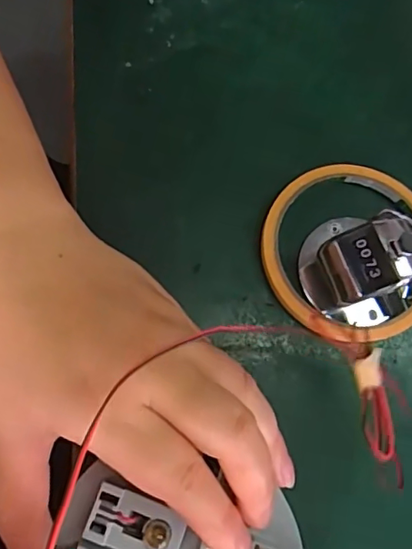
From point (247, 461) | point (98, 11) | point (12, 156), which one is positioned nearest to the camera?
point (247, 461)

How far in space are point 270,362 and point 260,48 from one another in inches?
6.93

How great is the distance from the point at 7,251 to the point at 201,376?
3.65 inches

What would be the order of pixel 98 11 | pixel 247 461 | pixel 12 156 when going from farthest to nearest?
pixel 98 11
pixel 12 156
pixel 247 461

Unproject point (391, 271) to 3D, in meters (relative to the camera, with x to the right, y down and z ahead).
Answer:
(0.077, -0.002, 0.222)

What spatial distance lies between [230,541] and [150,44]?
0.244m

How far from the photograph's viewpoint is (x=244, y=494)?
0.695ft

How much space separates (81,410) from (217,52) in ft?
0.683

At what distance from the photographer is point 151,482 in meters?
0.199

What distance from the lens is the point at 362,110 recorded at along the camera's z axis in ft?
0.971

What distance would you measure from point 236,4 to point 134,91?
81 millimetres

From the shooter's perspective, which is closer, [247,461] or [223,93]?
[247,461]

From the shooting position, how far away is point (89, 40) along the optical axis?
283 millimetres

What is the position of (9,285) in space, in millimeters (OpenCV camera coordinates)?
(-78, 4, 212)

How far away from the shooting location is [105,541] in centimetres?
22.2

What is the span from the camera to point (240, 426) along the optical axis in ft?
0.661

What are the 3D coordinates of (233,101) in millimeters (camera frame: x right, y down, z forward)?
(16, -99, 294)

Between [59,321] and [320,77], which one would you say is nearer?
[59,321]

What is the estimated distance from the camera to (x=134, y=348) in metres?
0.204

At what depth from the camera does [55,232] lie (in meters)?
0.231

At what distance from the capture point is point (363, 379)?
224mm

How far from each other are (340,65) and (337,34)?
18mm

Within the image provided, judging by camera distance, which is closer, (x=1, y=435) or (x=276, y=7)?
(x=1, y=435)
